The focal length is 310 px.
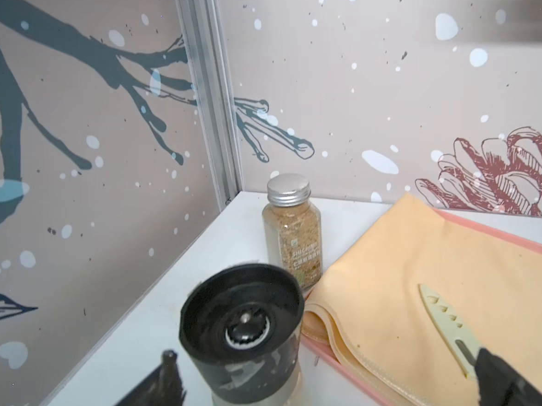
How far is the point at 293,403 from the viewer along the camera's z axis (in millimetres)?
182

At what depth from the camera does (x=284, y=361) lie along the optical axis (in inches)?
5.99

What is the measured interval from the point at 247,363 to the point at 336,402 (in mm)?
144

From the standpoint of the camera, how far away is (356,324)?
287 mm

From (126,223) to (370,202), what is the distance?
36.2 centimetres

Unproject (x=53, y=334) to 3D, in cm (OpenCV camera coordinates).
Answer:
(-20.4, 11.9, 34.9)

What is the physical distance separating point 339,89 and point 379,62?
0.070 m

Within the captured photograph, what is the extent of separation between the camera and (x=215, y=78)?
500 millimetres

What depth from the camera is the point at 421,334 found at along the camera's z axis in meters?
0.265

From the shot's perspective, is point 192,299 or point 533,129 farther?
point 533,129

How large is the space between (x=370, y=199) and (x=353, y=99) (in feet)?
0.534

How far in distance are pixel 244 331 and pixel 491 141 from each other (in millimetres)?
453

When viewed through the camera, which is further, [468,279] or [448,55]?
[448,55]

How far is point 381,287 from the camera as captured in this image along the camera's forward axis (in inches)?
12.53

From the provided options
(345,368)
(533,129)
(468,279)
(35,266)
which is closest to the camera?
(345,368)

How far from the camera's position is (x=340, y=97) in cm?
47.9

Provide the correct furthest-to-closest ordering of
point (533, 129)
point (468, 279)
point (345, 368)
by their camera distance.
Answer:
point (533, 129) > point (468, 279) > point (345, 368)

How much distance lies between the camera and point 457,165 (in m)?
0.447

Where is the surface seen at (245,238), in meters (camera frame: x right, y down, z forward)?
(-0.031, 0.045, 0.441)

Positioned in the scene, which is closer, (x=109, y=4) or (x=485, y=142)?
(x=109, y=4)

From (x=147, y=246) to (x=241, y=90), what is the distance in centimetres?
26.8

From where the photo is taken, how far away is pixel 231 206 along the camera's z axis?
0.518m

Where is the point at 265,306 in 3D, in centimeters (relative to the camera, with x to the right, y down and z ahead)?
(-0.2, 5.4, 18.0)
